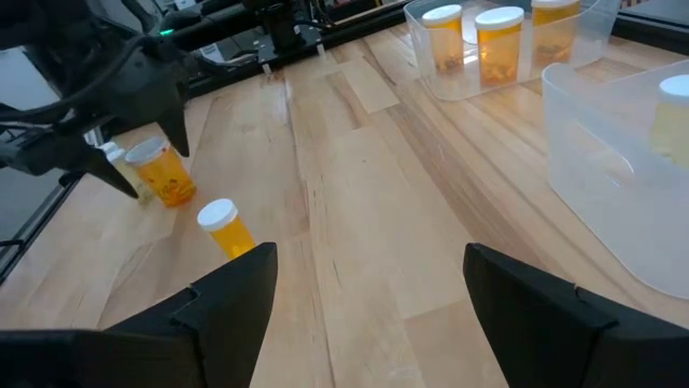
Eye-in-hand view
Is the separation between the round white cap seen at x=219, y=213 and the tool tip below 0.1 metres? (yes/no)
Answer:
no
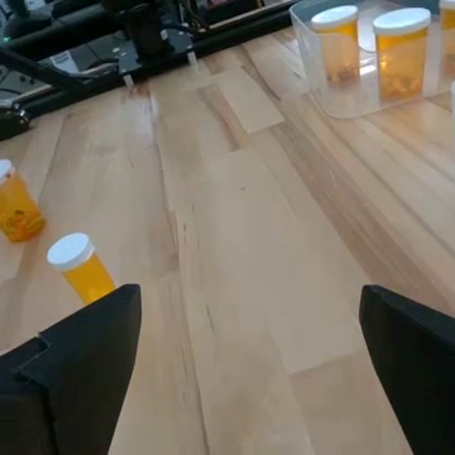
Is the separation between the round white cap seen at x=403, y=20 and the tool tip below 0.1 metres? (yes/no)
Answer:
no
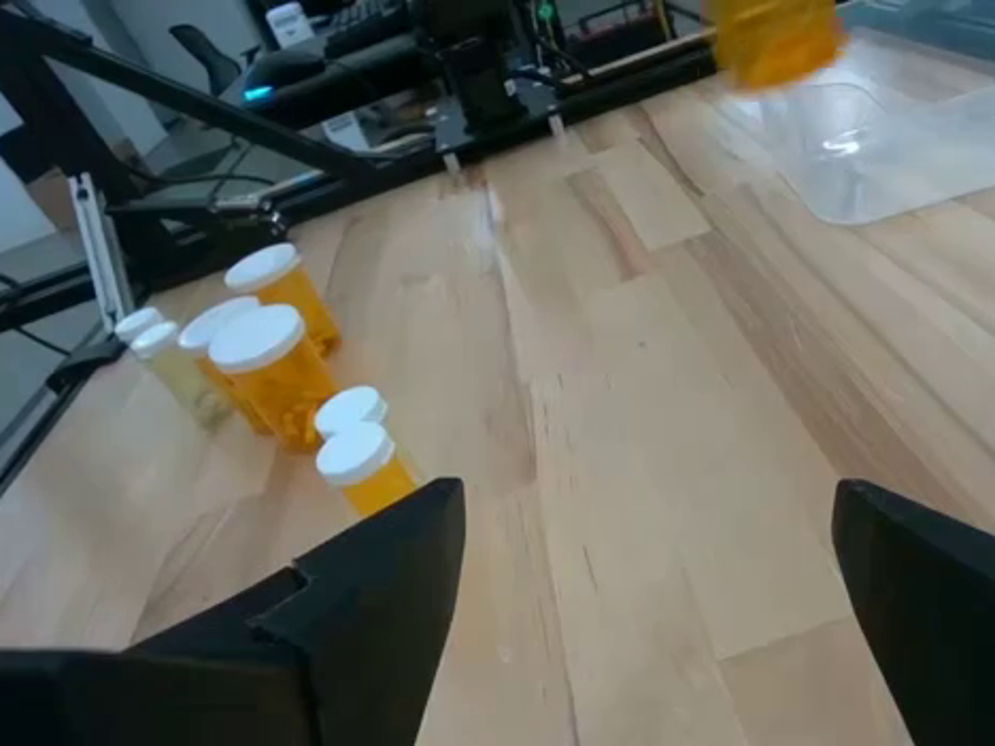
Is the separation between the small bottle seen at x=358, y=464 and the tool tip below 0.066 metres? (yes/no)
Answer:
no
